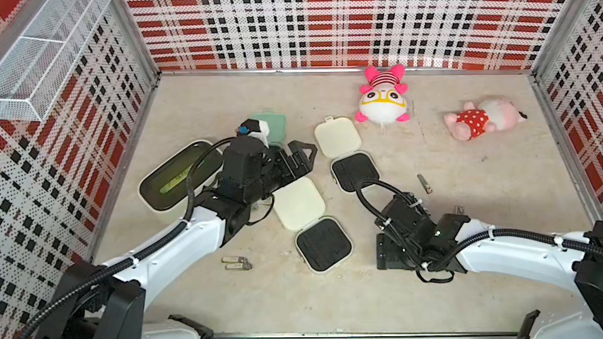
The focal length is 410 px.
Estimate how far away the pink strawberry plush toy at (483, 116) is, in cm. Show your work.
Opposite edges: (450, 127), (516, 105)
True size ~ 18.8 cm
Apparent size = sqrt((516 - 450)**2 + (127 - 105)**2) = 70 px
Depth = focal length * true size / apparent size = 410 * 18.8 / 70 = 110.1 cm
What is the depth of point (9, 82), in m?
0.685
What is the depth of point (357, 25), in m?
1.164
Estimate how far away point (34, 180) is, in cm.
78.5
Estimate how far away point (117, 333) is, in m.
0.414
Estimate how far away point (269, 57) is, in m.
1.266
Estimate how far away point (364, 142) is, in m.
1.067
